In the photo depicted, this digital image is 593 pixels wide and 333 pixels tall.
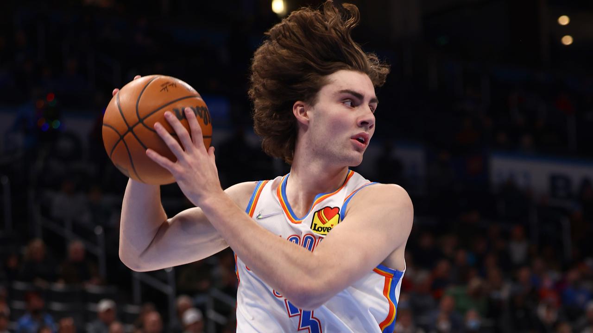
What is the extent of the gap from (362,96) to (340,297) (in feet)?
3.02

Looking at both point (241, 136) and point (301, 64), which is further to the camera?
point (241, 136)

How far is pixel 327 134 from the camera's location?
10.9 feet

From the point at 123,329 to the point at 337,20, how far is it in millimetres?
8294

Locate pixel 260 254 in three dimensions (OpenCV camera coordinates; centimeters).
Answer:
(-14, 33, 271)

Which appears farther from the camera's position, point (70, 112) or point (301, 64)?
point (70, 112)

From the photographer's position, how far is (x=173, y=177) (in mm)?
2971

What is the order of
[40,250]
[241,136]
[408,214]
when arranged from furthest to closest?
[241,136] > [40,250] > [408,214]

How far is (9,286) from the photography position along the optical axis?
36.2 feet

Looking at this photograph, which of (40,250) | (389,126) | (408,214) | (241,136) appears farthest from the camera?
(389,126)

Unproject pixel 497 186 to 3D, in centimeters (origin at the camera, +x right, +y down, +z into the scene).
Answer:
(528, 52, 1872)

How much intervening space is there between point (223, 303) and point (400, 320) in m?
2.87

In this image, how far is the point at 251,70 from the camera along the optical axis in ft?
12.7

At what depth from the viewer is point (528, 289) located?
46.2 feet

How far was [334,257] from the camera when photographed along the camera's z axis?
2783 millimetres

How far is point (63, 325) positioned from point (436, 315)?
628 cm

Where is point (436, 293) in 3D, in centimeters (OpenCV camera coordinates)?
(263, 239, 1344)

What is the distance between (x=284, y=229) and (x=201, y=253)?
1.73 ft

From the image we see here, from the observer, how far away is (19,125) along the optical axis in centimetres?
1440

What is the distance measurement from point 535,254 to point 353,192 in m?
13.2

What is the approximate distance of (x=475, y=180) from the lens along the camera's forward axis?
18.9 m

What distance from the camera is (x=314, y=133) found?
11.1ft
